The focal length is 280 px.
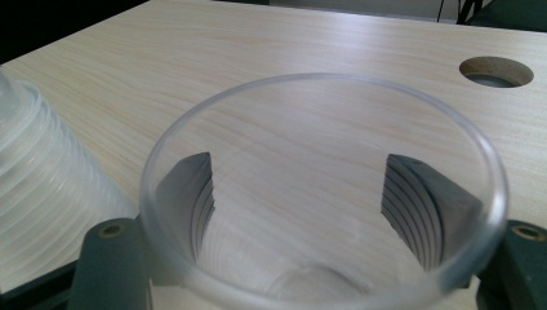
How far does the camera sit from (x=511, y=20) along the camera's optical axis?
75.5 cm

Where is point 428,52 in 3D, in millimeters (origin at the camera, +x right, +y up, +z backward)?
(147, 96, -263)

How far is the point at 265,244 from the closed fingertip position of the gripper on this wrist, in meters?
0.05

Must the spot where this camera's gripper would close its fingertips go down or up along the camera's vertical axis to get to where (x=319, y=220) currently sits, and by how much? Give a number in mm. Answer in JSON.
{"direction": "down", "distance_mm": 28}

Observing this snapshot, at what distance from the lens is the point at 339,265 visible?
0.12 metres

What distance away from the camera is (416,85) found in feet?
0.75

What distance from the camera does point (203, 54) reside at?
32.2cm

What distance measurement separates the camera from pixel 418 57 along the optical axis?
25.9 centimetres

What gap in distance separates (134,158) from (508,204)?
0.23 meters

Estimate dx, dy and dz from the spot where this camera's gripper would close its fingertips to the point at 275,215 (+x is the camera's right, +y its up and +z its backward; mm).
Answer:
(-7, -27, -43)

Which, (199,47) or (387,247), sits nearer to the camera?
(387,247)

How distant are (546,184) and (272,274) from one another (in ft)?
0.51

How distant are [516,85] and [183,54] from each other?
327 millimetres

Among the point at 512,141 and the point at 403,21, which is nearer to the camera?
the point at 512,141

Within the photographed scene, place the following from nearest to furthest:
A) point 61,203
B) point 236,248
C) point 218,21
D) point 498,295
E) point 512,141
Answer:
point 498,295, point 61,203, point 236,248, point 512,141, point 218,21

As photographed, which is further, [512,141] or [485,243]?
[512,141]

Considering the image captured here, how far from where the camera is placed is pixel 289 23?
35.5 cm

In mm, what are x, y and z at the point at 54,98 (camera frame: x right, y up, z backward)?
(-232, 59, -296)

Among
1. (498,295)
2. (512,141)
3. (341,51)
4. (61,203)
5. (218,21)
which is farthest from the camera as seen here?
(218,21)

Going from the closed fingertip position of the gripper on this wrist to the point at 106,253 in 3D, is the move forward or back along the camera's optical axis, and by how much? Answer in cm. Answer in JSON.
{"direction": "back", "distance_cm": 5.3}

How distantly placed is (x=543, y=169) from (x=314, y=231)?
0.449ft

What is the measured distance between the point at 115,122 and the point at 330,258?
22.0cm

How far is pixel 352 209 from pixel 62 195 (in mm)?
129

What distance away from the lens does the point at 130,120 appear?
246mm

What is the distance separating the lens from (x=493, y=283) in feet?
0.20

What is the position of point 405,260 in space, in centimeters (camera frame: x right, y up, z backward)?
(5.3, -4.2, -11.1)

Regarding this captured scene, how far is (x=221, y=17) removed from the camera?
0.41 m
